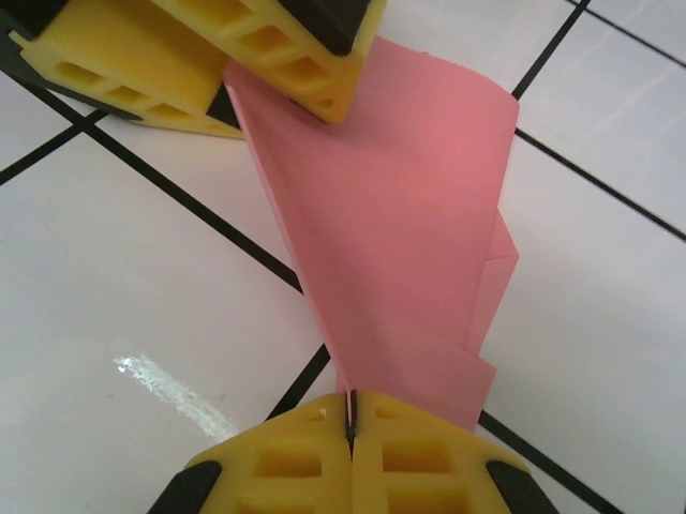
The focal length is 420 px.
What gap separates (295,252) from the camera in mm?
116

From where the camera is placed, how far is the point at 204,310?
11.0 centimetres

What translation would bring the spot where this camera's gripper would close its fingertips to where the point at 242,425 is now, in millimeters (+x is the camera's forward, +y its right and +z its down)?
(6, -26, 4)

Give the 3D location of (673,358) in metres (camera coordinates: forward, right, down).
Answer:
(0.127, 0.101, 0.029)

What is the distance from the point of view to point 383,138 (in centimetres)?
13.9

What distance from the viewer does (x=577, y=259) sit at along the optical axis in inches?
5.39

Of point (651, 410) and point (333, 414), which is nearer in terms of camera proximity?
point (333, 414)

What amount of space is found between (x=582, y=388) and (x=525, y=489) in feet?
0.247

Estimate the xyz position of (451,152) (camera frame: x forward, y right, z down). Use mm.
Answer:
(145, 37, -37)

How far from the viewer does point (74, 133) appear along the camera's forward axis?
12.6 centimetres

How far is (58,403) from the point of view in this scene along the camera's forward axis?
0.311 feet

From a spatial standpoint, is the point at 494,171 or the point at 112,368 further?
the point at 494,171

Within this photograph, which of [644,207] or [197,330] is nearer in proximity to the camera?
[197,330]

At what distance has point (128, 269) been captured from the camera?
11.1 centimetres

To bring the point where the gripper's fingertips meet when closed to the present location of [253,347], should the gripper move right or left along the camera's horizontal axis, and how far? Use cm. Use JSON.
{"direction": "left", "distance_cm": 2.5}

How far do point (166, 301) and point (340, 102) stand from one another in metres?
0.066

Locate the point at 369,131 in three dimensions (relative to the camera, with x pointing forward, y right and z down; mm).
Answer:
(139, 9, -43)

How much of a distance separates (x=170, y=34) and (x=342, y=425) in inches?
4.05

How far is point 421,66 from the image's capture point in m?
0.159

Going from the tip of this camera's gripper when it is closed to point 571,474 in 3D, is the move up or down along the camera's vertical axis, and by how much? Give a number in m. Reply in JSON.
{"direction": "down", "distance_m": 0.020}

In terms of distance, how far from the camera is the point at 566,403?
115 millimetres

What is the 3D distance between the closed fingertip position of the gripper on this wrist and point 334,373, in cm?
1.7

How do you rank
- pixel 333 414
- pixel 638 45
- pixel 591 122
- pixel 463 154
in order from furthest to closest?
pixel 638 45, pixel 591 122, pixel 463 154, pixel 333 414

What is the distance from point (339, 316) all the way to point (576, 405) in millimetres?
70

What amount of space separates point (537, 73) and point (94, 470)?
7.94 inches

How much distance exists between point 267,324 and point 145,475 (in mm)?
43

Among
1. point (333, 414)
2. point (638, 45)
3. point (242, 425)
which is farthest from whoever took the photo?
point (638, 45)
